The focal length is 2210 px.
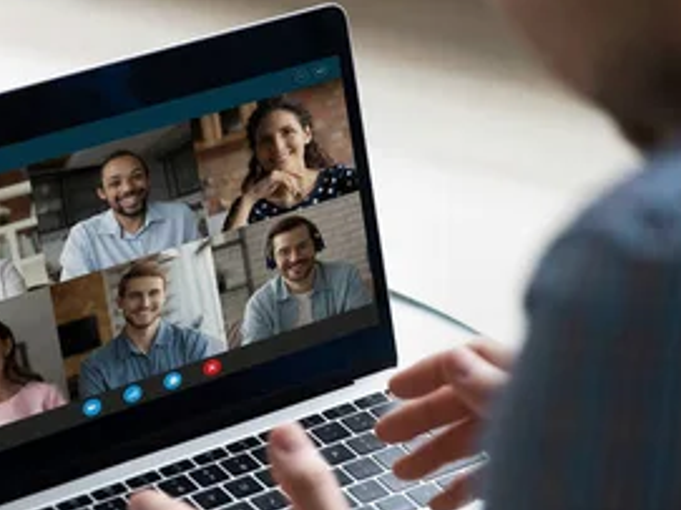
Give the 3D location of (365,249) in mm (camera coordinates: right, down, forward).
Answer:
(16, -3, 1401)

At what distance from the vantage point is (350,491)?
1.30 meters

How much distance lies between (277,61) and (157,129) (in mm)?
87

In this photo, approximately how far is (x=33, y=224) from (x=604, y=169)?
1562 mm

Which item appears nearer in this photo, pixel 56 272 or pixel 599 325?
pixel 599 325

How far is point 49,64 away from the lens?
117 inches

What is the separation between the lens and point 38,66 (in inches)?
116

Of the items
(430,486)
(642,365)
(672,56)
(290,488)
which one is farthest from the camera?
(430,486)

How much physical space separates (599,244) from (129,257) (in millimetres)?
709

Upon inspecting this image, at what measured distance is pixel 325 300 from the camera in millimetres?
1386

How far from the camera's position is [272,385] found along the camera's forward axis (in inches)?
54.2

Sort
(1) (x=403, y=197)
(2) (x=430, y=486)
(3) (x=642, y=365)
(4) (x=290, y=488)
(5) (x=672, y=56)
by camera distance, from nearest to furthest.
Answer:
(3) (x=642, y=365) < (5) (x=672, y=56) < (4) (x=290, y=488) < (2) (x=430, y=486) < (1) (x=403, y=197)

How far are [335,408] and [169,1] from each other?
1.82 metres

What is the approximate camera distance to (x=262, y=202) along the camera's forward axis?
136cm

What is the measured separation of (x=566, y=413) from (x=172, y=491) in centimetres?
67

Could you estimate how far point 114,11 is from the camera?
3.11 m

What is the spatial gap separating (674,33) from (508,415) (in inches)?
6.0

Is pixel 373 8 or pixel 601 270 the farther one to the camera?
pixel 373 8

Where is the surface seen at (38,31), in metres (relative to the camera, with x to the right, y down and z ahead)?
(-0.42, -0.31, 3.05)

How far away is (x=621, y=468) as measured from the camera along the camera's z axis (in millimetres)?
664

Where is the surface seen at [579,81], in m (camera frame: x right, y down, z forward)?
(0.09, -0.06, 0.80)

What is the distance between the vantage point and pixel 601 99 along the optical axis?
80 centimetres

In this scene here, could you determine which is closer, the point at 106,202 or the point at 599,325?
the point at 599,325
